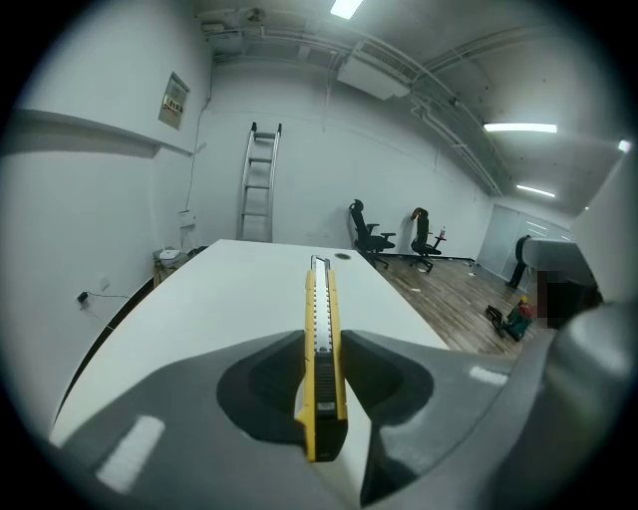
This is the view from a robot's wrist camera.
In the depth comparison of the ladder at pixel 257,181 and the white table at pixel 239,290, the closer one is the white table.
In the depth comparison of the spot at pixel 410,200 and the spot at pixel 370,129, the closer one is the spot at pixel 370,129.
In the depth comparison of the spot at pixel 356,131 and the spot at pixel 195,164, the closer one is the spot at pixel 195,164.
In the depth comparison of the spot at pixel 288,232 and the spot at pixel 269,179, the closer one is the spot at pixel 269,179.
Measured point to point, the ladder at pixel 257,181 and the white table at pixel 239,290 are 2.0 meters apart.
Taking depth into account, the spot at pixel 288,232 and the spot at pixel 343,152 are 1.5 meters apart.
